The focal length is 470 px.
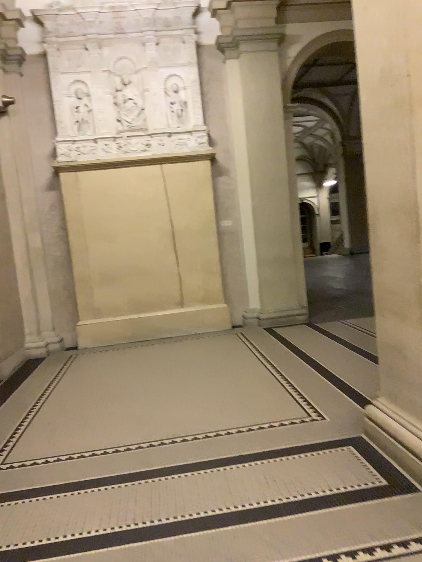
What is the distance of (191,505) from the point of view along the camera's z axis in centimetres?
249

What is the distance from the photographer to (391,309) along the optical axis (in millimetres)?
2662

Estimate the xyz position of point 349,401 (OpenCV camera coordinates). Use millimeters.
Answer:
(1099, 1001, 3688)

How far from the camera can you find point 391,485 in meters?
2.48

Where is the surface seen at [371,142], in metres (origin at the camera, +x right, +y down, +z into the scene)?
(0.92, -0.75, 2.66)

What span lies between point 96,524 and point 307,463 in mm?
1243

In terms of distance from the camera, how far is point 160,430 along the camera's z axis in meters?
3.51

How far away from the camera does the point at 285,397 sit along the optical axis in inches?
154

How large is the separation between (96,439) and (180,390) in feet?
3.41

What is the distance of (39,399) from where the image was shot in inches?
175

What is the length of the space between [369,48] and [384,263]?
1.20 metres

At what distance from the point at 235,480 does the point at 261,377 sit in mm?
1828

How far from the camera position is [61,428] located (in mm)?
3725

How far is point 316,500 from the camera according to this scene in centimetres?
242

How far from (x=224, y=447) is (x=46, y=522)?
1.17 meters

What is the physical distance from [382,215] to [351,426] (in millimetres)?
1519

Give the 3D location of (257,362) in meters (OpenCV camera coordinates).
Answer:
(0.50, 0.93, 4.96)

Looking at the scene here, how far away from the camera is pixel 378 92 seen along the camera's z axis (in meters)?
2.56
